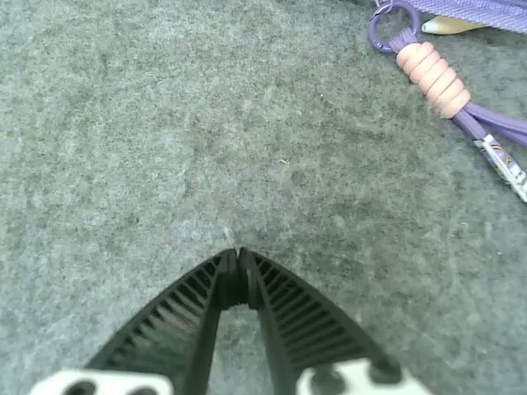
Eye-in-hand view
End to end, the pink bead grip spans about 3.9 centimetres.
